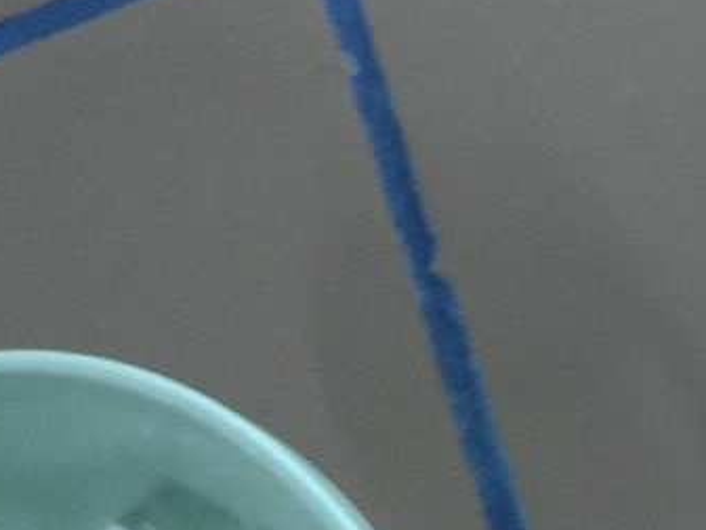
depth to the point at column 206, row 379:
264 mm
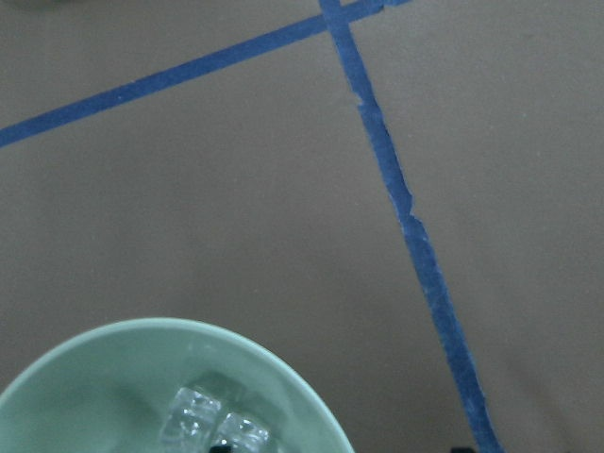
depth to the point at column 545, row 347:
174 mm
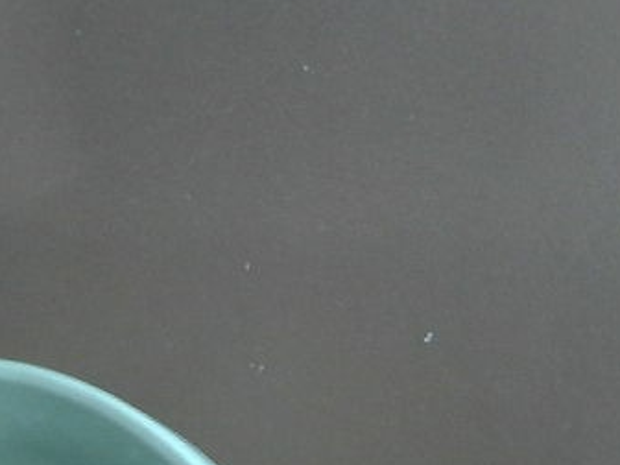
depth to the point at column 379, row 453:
208 mm
